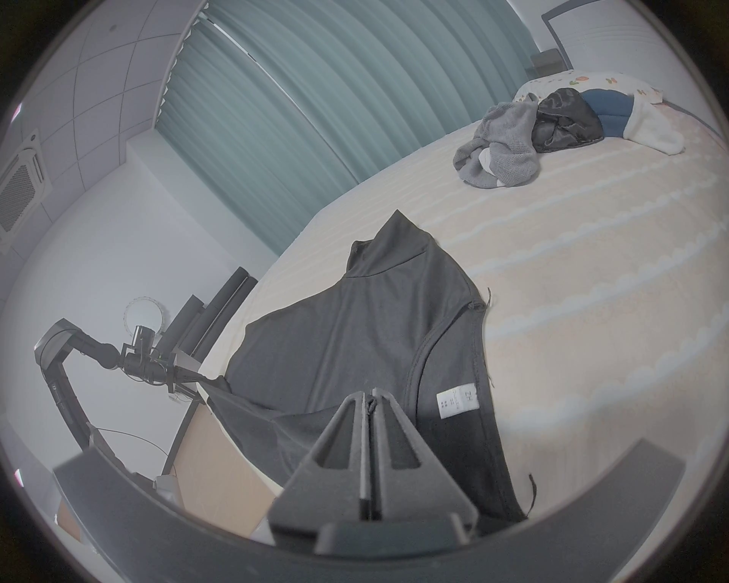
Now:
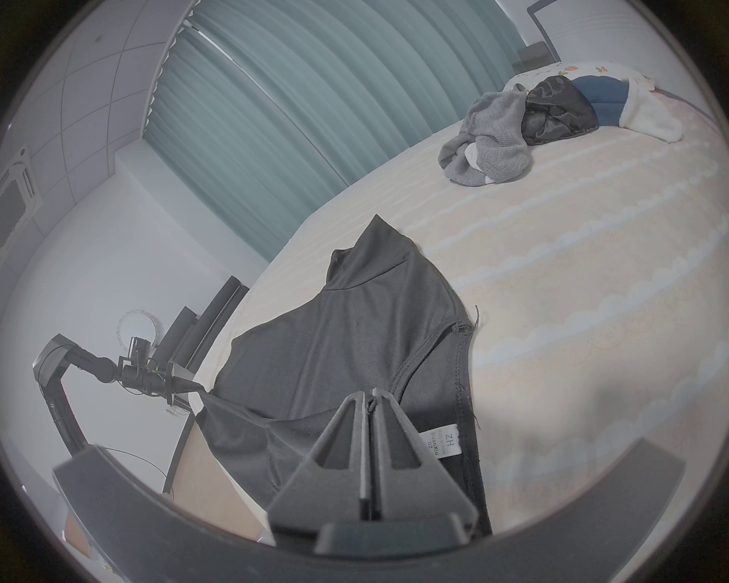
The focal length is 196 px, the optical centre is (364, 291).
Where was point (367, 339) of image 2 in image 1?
[390, 318]
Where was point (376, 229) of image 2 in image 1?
[396, 222]
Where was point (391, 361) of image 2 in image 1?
[415, 335]
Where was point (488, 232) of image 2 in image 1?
[498, 229]
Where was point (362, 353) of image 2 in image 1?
[387, 330]
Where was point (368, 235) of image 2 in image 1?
[388, 228]
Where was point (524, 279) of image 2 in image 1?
[528, 269]
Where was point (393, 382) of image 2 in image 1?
[416, 352]
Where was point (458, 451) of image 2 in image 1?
[476, 406]
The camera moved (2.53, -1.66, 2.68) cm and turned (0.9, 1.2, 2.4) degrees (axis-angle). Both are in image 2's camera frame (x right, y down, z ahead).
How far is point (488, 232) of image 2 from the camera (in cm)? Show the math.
In image 1: (498, 229)
Lens distortion: too large to triangulate
Depth by eye ≈ 19.5 cm
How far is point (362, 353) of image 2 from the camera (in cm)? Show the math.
In image 1: (387, 330)
Lens distortion: small
With the camera's turn undone = (387, 330) rotated by (-0.9, -1.2, -2.4) degrees = (385, 332)
Parallax in x = 385 - 362 = 23 px
Pixels from centre = 385 - 364 = 21 px
Depth = (focal length · move right - pixels from centre · move ahead) / parallax = (196 · 2.53 - 21 · 2.68) / 23 = (495.88 - 56.28) / 23 = 439.6 / 23 = 19.1 cm
